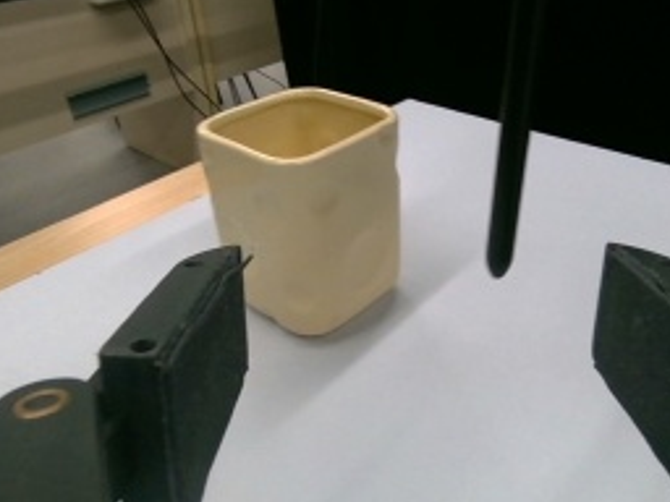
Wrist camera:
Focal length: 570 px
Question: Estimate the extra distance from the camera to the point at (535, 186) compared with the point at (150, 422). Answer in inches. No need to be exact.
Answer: Roughly 14 in.

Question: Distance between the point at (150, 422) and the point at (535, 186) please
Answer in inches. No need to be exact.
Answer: Roughly 16 in.

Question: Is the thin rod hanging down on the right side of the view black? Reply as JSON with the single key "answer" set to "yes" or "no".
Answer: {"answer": "yes"}

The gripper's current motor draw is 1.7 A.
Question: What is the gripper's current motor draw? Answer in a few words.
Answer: 1.7 A

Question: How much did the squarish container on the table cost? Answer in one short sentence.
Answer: I can't tell its price from the photo.

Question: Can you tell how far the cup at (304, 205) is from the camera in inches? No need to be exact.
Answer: Around 10 in.

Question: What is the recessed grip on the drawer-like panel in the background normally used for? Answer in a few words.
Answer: Pulling it open

